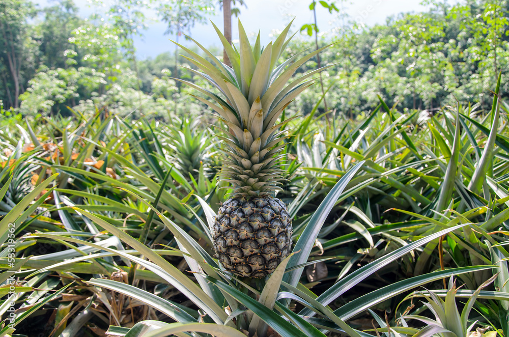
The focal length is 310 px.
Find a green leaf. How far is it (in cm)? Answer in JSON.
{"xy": [374, 268], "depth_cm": 43.7}
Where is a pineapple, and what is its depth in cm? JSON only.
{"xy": [251, 149], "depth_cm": 47.2}
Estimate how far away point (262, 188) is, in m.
0.500
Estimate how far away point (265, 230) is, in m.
0.457
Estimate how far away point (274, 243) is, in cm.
46.2
